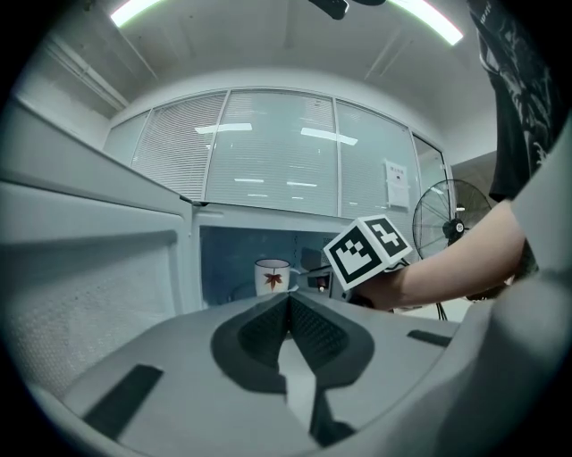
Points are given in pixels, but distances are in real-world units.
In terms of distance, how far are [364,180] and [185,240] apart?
51.44 inches

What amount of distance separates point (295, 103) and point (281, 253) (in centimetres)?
142.2

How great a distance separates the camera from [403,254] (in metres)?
0.12

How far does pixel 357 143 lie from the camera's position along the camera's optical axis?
1.07 meters

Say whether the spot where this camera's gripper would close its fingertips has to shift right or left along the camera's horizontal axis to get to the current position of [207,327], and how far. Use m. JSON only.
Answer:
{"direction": "left", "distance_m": 0.049}

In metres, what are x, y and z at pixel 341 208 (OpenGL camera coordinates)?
(0.447, 0.157, -1.044)

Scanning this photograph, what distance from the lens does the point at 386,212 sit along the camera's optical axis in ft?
3.57

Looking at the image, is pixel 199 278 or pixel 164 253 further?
pixel 199 278

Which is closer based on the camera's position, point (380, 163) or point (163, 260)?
point (163, 260)

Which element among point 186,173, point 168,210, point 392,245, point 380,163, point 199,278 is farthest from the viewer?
point 380,163

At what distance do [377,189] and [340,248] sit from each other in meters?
1.25

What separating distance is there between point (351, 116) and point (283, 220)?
157.6cm

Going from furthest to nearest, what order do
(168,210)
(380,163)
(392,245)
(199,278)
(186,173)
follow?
(380,163) > (186,173) > (199,278) > (392,245) > (168,210)

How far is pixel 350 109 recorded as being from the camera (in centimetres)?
108.0

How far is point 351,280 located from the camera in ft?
0.47

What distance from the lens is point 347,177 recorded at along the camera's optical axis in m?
1.05

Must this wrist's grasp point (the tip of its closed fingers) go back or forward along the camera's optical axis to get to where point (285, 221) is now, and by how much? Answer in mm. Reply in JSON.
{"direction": "forward", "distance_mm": 114}

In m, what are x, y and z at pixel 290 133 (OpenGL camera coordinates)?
(0.028, 0.809, -1.015)

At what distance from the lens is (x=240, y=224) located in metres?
0.20

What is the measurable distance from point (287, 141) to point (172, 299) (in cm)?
121.2

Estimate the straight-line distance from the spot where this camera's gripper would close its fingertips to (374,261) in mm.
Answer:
88

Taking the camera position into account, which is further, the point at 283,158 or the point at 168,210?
the point at 283,158

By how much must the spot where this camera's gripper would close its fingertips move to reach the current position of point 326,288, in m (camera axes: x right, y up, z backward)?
(0.057, -0.046, -0.094)

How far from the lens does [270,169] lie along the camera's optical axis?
997 millimetres

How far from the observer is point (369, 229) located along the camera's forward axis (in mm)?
138

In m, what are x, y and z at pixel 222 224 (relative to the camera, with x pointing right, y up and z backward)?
(-0.093, 0.005, -0.184)

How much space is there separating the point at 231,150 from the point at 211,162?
19.2 centimetres
